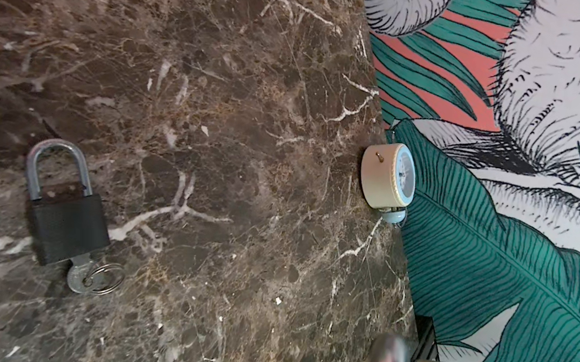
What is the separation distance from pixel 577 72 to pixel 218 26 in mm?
493

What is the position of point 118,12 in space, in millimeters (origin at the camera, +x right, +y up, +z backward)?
(-106, 101, -252)

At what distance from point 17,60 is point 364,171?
1.206 feet

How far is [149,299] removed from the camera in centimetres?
25.0

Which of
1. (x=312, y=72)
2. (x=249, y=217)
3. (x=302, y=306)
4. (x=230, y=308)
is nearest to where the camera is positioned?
(x=230, y=308)

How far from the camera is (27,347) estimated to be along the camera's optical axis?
0.201 meters

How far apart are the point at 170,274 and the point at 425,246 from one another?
20.23 inches

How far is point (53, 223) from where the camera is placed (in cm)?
20.3

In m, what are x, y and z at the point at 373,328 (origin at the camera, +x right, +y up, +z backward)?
(0.115, -0.187, -0.481)

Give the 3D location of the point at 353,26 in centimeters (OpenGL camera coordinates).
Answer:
(9.6, 21.3, -52.3)

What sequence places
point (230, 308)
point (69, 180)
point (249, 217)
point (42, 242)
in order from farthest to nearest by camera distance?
point (249, 217), point (230, 308), point (69, 180), point (42, 242)

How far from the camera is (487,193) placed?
566 millimetres

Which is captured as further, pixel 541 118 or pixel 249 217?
pixel 541 118

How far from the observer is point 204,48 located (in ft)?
0.993

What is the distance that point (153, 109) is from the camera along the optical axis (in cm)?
26.4

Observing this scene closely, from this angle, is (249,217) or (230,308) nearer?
(230,308)

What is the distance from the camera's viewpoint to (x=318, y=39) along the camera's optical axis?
0.441 metres

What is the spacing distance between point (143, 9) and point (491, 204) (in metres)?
0.548

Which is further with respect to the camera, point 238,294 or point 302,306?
point 302,306

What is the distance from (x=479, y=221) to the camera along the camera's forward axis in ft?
1.908

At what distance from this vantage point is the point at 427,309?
0.668m

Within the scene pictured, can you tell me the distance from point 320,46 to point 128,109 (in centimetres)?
26.2

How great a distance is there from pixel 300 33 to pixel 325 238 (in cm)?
21.9
